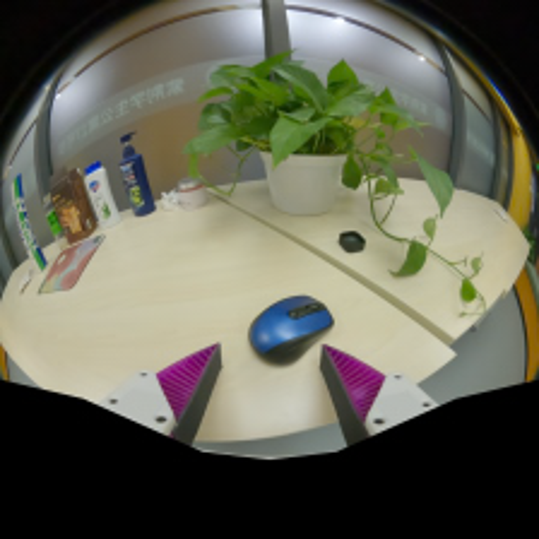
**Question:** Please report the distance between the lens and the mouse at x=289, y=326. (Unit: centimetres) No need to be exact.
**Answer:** Approximately 19 cm.

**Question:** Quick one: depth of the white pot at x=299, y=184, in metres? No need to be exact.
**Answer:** About 0.36 m.

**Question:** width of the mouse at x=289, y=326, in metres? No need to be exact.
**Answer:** Maybe 0.05 m.

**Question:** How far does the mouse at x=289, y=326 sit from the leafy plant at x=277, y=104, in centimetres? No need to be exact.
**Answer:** ~33 cm

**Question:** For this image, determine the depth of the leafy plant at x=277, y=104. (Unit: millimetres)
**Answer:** Looks like 268 mm.

